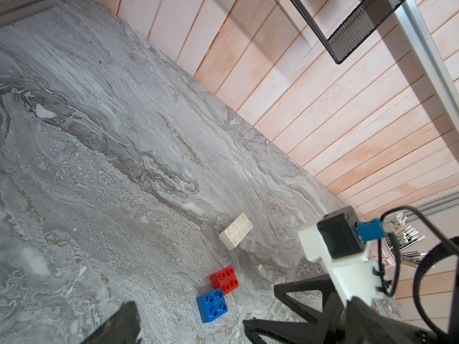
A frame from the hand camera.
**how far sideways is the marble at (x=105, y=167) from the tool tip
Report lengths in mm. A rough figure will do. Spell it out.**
left one hundred eighty-seven millimetres

